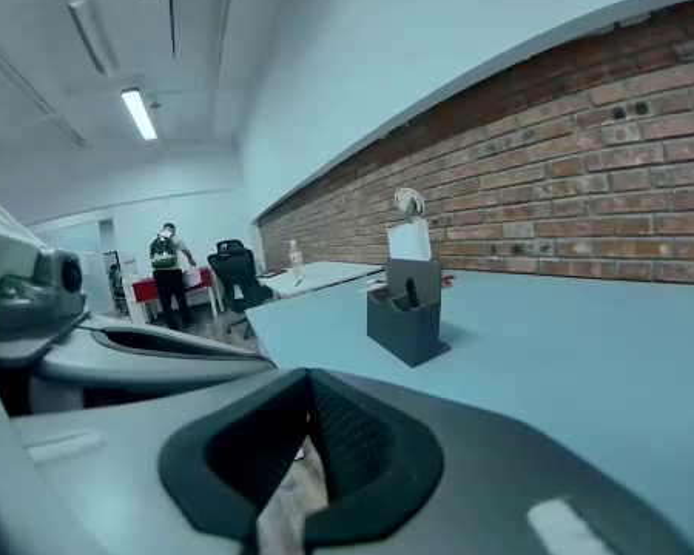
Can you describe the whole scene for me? A gripper reaches over a pale table holding a dark desk organizer, with a brick wall along the right side. Further back, someone wearing a backpack stands near a red and white table, close to a black office chair. The room has white walls and a bright ceiling light.
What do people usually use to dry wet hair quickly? A hair dryer
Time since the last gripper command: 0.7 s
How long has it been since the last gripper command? It has been 0.7 seconds since the last gripper command.
Is point (145,173) more remote from the camera than point (457,114)? True or false? True.
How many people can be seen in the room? There is one person in the room.
Guess how far point (96,336) is from the lens. Roughly 2.8 inches.
Point (494,164) and the person at (165,273): which of them is farther from the lens? The person at (165,273).
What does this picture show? It shows an office-like room seen from a robot gripper, with a dark organizer on a table beside a brick wall and a person in the background.
